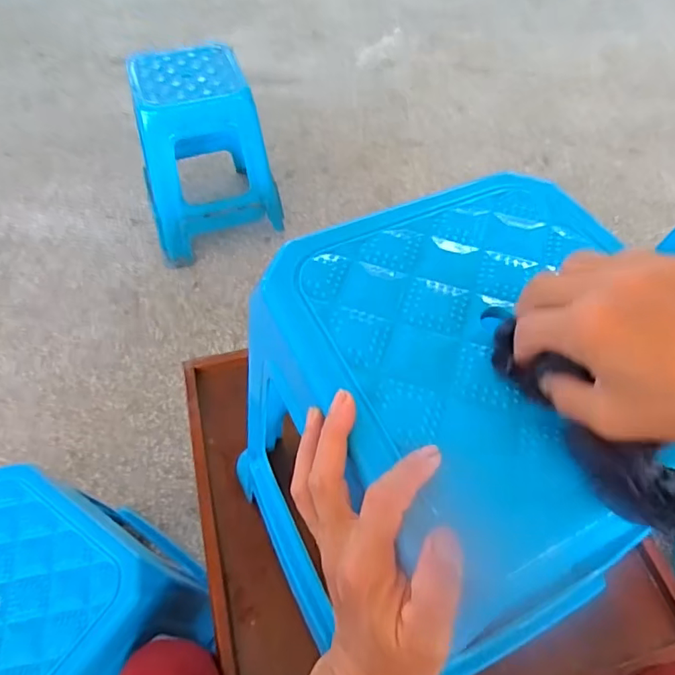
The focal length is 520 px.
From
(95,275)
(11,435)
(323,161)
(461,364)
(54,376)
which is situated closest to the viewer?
(461,364)

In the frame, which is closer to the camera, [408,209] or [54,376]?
[408,209]

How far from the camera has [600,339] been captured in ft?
0.791

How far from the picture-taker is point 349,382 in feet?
1.048

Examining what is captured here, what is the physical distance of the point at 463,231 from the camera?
0.404 metres

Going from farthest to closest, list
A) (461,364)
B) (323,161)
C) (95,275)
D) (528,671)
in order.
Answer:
(323,161), (95,275), (528,671), (461,364)

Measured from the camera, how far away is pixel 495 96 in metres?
2.211

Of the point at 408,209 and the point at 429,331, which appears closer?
the point at 429,331

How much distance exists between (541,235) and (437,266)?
9.1cm

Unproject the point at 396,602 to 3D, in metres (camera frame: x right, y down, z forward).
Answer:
(0.029, 0.132, 0.260)

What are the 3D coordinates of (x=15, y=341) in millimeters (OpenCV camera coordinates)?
(-897, 12, 1448)

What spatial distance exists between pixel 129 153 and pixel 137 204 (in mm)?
299

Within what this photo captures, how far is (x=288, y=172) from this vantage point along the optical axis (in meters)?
1.862

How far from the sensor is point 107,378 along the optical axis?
1.356 m

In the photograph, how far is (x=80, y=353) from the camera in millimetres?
1422

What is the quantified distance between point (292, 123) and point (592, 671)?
75.72 inches

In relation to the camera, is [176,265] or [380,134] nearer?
[176,265]

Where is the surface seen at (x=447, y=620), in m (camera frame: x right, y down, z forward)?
(0.052, 0.135, 0.247)

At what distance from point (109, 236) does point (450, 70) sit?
169.1cm

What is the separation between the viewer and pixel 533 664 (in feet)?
2.076

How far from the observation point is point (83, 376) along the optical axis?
1.366 meters

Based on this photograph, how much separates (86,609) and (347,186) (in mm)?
1572

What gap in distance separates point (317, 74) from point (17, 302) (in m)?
1.655
